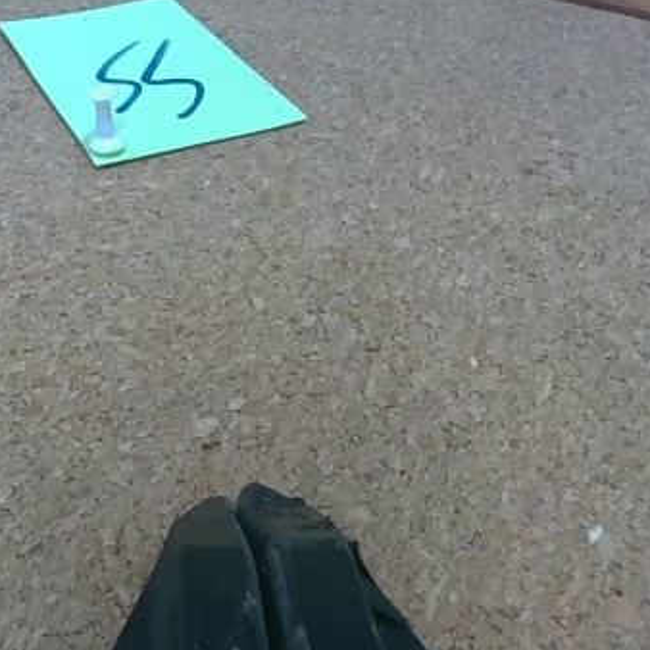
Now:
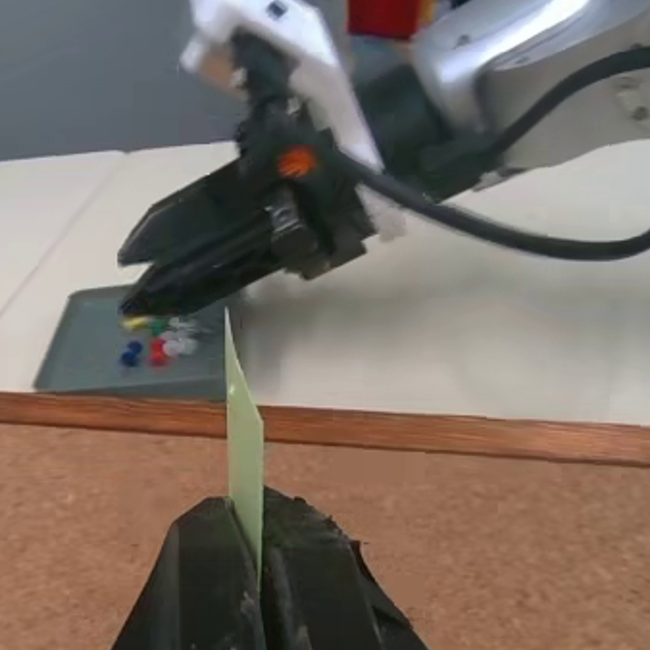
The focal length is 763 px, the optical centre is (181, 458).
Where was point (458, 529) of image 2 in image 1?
[513, 39]
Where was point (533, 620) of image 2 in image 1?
[565, 105]
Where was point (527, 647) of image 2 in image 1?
[551, 119]
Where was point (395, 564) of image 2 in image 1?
[437, 46]
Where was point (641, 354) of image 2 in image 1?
out of view
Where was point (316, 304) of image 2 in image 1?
out of view
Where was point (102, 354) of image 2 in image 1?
out of view
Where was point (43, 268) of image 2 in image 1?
out of view
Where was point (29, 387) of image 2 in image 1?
out of view
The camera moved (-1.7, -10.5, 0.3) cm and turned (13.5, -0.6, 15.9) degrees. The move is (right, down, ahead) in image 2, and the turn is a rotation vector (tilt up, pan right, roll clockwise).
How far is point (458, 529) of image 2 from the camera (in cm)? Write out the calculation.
In image 1: (513, 39)
Lens distortion: too large to triangulate
Depth by eye: about 22.1 cm
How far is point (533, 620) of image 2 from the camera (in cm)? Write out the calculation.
In image 1: (565, 105)
Lens distortion: too large to triangulate
Depth by eye: about 19.4 cm
